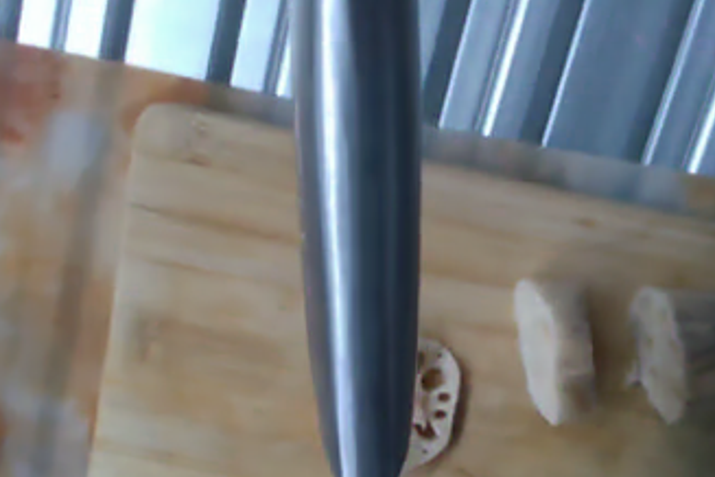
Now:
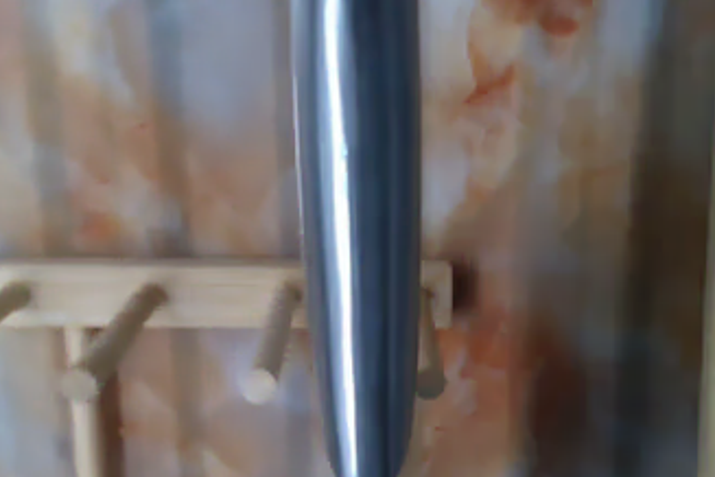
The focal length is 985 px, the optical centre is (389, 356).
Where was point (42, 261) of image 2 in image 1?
out of view
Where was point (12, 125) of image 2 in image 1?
out of view
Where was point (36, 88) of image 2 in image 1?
out of view
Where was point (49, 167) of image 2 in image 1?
out of view
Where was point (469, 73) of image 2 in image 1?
out of view
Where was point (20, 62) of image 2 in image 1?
out of view
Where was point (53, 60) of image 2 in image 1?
out of view
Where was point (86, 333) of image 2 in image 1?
out of view
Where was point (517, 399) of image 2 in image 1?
out of view
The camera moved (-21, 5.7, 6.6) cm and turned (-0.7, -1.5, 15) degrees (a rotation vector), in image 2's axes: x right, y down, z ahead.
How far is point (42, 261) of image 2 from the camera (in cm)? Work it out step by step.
Match in image 1: out of view, so can't triangulate
Depth by eye ≈ 32.9 cm
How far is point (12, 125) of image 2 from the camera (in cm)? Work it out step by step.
Match in image 1: out of view, so can't triangulate
Depth by eye ≈ 32.3 cm
